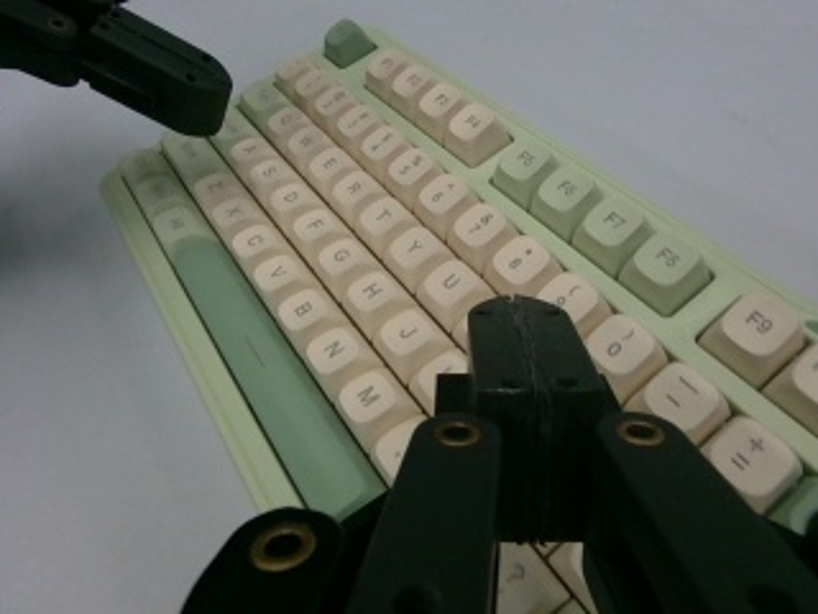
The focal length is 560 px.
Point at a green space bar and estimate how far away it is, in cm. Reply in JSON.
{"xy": [328, 466], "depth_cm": 13.6}
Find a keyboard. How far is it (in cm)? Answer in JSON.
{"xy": [371, 205], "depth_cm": 18.4}
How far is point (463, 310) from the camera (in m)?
0.155
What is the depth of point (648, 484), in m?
0.061
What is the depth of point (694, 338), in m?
0.142
